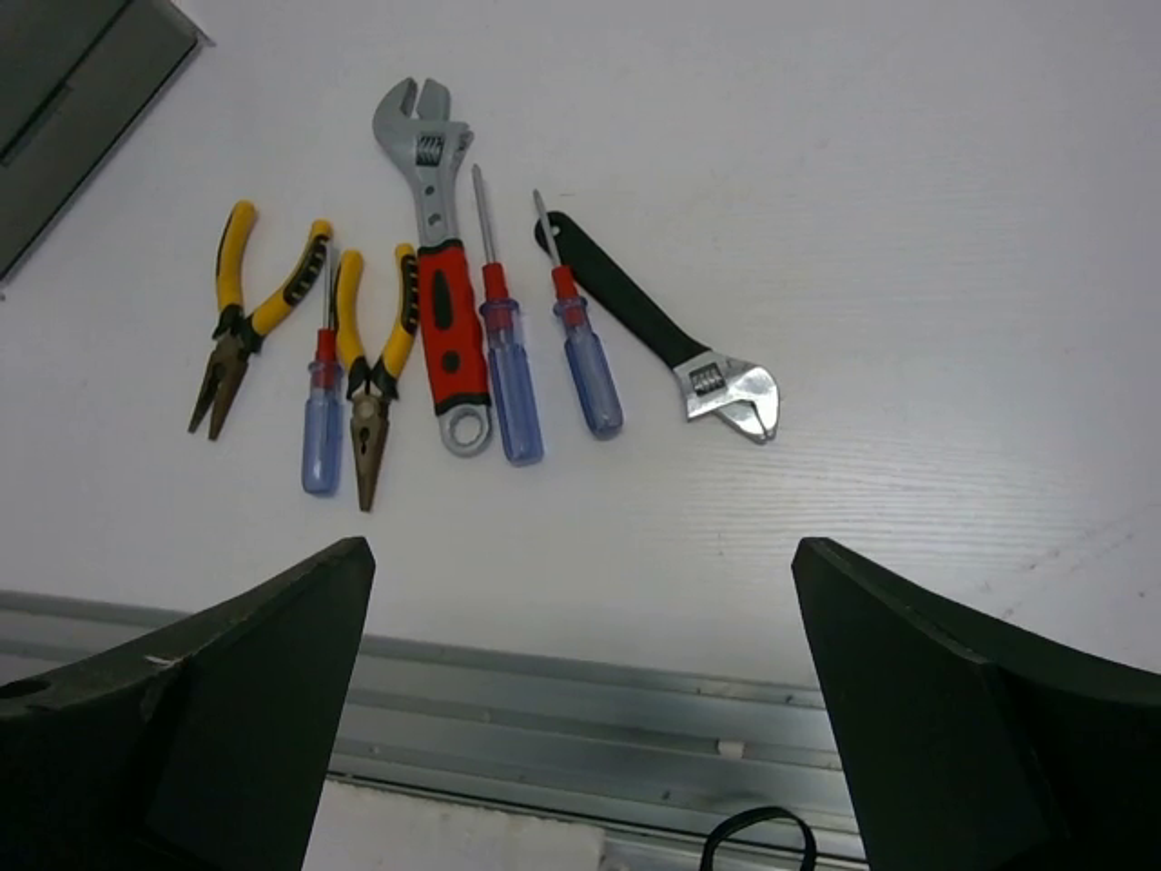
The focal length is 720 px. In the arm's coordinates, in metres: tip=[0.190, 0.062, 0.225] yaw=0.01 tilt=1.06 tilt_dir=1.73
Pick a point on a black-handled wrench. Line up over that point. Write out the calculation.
Black-handled wrench: at (626, 300)
Where the gripper would land: (698, 572)
Gap right in the picture ~ -0.033 m
Gap up in the picture ~ 0.151 m
Picture right, in the arm's axes = (cos(yaw), sin(yaw)) = (cos(0.01), sin(0.01)) = (1.000, 0.010)
Picture up, in the arm's axes = (-sin(yaw), cos(yaw)) = (-0.010, 1.000)
Move = gap right * picture right + gap up * picture up = -0.033 * (1.000, 0.010) + 0.151 * (-0.010, 1.000) = (-0.035, 0.151) m
Goal = tip + move = (0.190, 0.062) + (-0.035, 0.151) = (0.155, 0.213) m
Distance to move = sqrt((-0.035)**2 + 0.151**2) = 0.155 m
Already lined up (within 0.02 m)? 0.155 >= 0.02, so no
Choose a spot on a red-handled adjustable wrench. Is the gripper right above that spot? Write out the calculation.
Red-handled adjustable wrench: at (450, 327)
Where the gripper would land: (698, 572)
Gap right in the picture ~ -0.138 m
Gap up in the picture ~ 0.142 m
Picture right, in the arm's axes = (cos(yaw), sin(yaw)) = (cos(0.01), sin(0.01)) = (1.000, 0.010)
Picture up, in the arm's axes = (-sin(yaw), cos(yaw)) = (-0.010, 1.000)
Move = gap right * picture right + gap up * picture up = -0.138 * (1.000, 0.010) + 0.142 * (-0.010, 1.000) = (-0.139, 0.141) m
Goal = tip + move = (0.190, 0.062) + (-0.139, 0.141) = (0.051, 0.203) m
Distance to move = sqrt((-0.139)**2 + 0.141**2) = 0.198 m
Lined up (within 0.02 m)? 0.198 >= 0.02, so no
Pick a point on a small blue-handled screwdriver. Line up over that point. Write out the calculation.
Small blue-handled screwdriver: at (321, 445)
Where the gripper would land: (698, 572)
Gap right in the picture ~ -0.219 m
Gap up in the picture ~ 0.077 m
Picture right, in the arm's axes = (cos(yaw), sin(yaw)) = (cos(0.01), sin(0.01)) = (1.000, 0.010)
Picture up, in the arm's axes = (-sin(yaw), cos(yaw)) = (-0.010, 1.000)
Move = gap right * picture right + gap up * picture up = -0.219 * (1.000, 0.010) + 0.077 * (-0.010, 1.000) = (-0.220, 0.075) m
Goal = tip + move = (0.190, 0.062) + (-0.220, 0.075) = (-0.030, 0.137) m
Distance to move = sqrt((-0.220)**2 + 0.075**2) = 0.232 m
Already lined up (within 0.02 m)? 0.232 >= 0.02, so no
